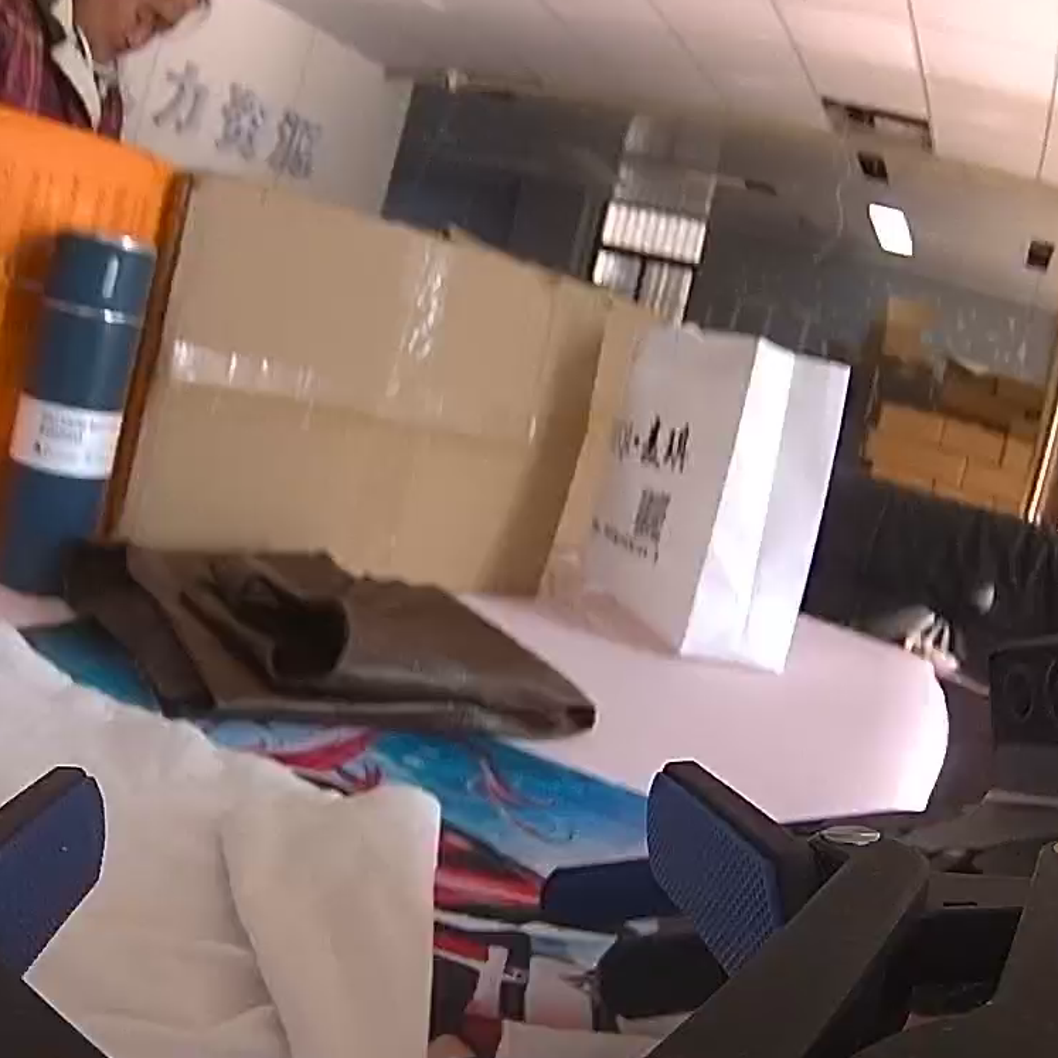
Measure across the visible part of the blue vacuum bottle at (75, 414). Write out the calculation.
Physical size ≈ 6.5 cm
Opposite edges: (19, 403), (120, 424)
Apparent size = √((120 − 19)² + (424 − 403)²) = 103 px
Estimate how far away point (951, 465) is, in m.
4.486
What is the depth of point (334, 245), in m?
0.766
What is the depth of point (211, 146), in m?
5.410
